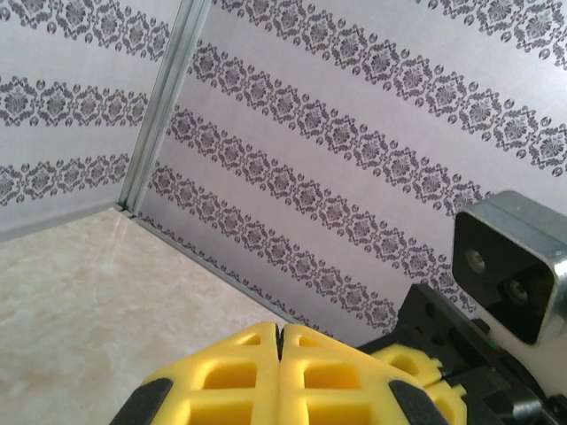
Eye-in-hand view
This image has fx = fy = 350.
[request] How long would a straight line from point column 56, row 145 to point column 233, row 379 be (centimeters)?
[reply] 61.8 cm
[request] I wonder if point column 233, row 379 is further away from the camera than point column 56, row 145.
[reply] Nope
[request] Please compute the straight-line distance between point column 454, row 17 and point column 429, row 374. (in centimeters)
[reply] 58.3 cm
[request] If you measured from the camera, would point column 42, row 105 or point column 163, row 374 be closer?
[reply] Point column 163, row 374
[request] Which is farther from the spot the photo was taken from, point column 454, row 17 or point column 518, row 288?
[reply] Point column 454, row 17
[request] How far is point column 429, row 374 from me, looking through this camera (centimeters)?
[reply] 13.4 cm
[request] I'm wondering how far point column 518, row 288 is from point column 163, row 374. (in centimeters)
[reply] 11.6 cm
